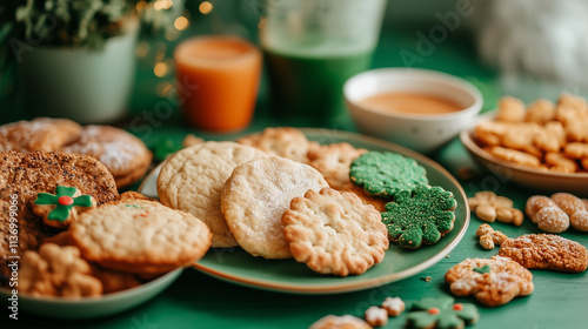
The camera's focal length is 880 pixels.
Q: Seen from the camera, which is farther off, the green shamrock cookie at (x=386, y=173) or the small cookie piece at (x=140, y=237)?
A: the green shamrock cookie
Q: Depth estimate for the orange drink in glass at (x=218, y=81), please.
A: approx. 31.5 in
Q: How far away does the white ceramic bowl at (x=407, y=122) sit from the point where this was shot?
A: approx. 29.4 in
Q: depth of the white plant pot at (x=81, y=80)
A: approx. 30.5 in
